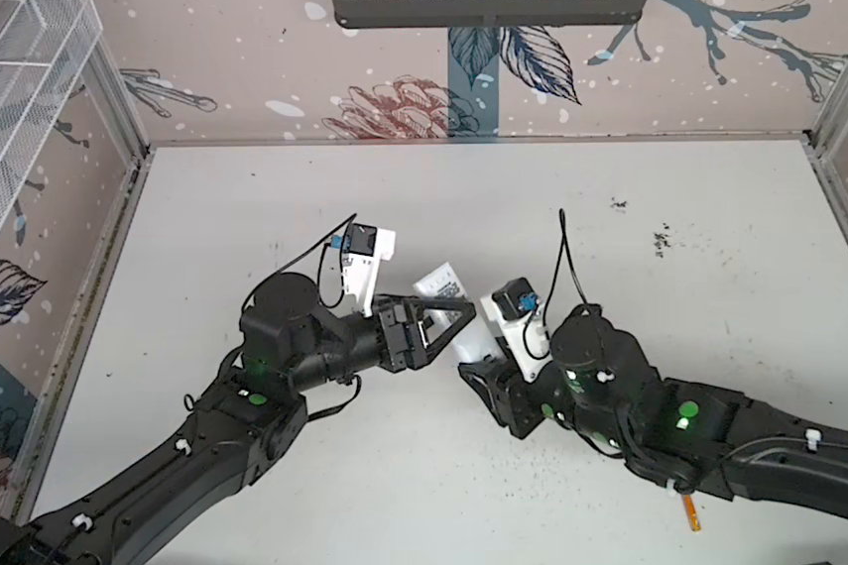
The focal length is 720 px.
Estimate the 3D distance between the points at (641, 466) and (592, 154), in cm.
75.6
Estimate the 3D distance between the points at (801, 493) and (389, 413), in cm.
52.3
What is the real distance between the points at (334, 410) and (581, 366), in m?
0.257
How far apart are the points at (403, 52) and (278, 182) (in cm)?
30.3
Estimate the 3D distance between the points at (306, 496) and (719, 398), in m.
0.516
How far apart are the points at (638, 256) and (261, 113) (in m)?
0.681
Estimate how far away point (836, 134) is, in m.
1.241
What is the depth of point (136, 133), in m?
1.269
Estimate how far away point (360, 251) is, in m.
0.724
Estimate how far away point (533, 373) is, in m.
0.690
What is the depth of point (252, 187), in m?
1.217
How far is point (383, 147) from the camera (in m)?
1.282
